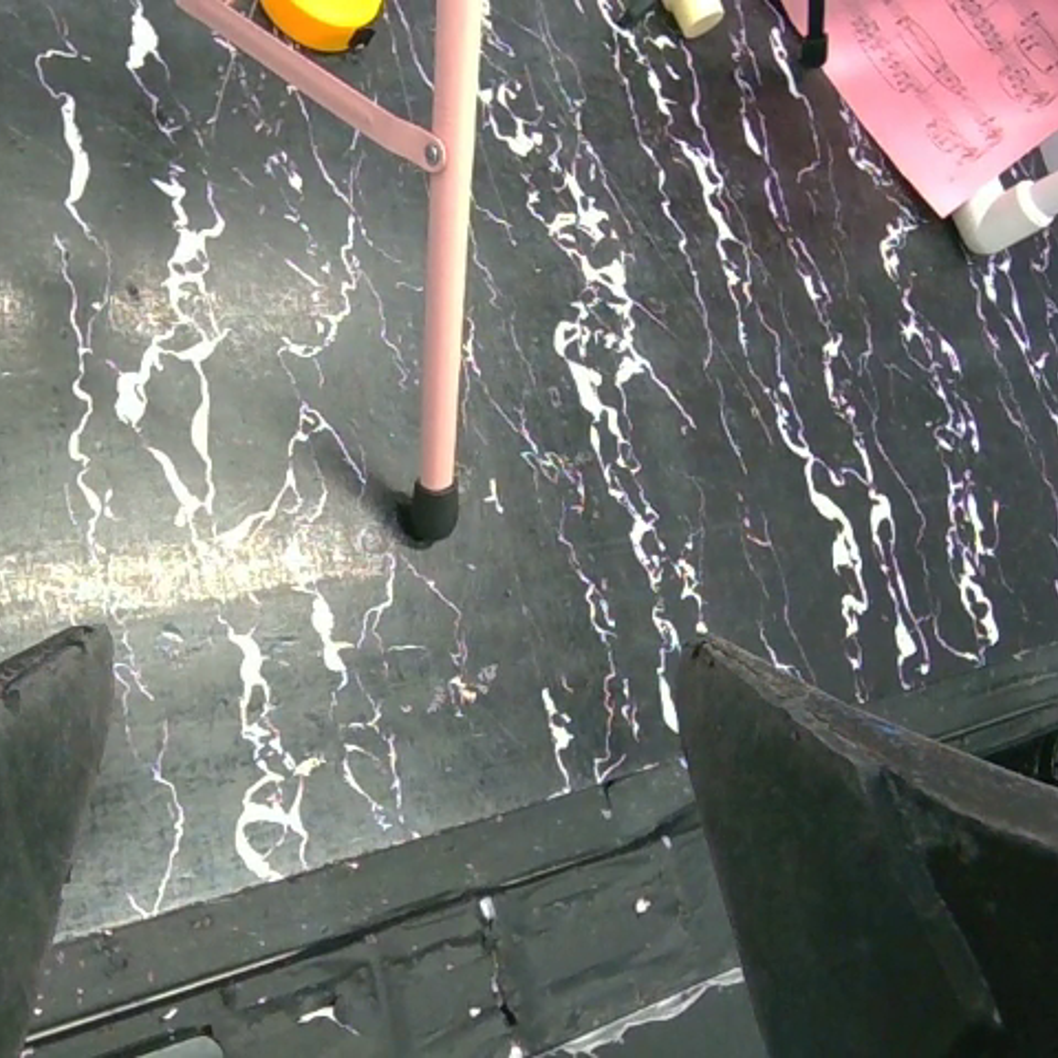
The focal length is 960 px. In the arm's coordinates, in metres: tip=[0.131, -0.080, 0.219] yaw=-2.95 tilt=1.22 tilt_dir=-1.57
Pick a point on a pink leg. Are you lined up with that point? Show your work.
Pink leg: at (452, 274)
Spot straight below the gripper: (121, 750)
Error right in the image ≈ 0.078 m
Error up in the image ≈ 0.154 m
Image right, in the arm's axes = (cos(yaw), sin(yaw)) = (cos(-2.95), sin(-2.95)) = (-0.982, -0.190)
Image up, in the arm's axes = (-sin(yaw), cos(yaw)) = (0.190, -0.982)
Move = error right × image right + error up × image up = 0.078 × (-0.982, -0.190) + 0.154 × (0.190, -0.982) = (-0.047, -0.166) m
Target = tip + move = (0.131, -0.080) + (-0.047, -0.166) = (0.084, -0.246) m
Length of the move = √((-0.047)² + (-0.166)²) = 0.173 m
Lined up (within 0.02 m)? 0.173 ≥ 0.02, so no
